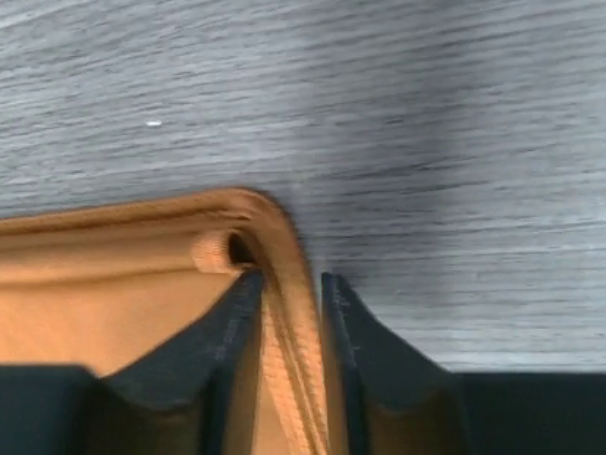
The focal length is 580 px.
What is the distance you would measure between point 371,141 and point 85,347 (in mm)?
125

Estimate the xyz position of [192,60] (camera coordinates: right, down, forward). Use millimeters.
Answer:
(-26, -40, 137)

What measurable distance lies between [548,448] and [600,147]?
3.93 inches

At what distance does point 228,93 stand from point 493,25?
0.06m

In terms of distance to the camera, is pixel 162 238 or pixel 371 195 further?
pixel 162 238

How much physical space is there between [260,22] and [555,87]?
64 mm

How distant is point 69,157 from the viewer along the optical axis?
0.16 meters

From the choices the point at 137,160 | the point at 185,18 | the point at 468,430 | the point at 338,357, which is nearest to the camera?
the point at 468,430

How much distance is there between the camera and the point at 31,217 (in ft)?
0.58

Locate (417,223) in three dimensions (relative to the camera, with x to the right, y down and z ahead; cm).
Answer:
(2.7, -0.1, 13.8)

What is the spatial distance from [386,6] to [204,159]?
5.9 cm

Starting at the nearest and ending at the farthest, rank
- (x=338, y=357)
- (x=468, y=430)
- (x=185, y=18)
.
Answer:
1. (x=468, y=430)
2. (x=338, y=357)
3. (x=185, y=18)

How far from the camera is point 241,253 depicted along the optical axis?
153 millimetres

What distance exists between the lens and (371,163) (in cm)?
13.4

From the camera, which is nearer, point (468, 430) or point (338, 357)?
point (468, 430)

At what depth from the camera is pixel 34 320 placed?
0.20 metres

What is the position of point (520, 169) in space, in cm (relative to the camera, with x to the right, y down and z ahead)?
(4.7, -1.3, 12.4)

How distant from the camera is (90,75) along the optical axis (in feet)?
0.49

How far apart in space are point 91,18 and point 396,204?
8.8 centimetres

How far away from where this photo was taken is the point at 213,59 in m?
0.14

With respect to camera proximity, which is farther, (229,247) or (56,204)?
(56,204)

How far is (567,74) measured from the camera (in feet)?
0.37

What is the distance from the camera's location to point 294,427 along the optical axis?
17.7 cm
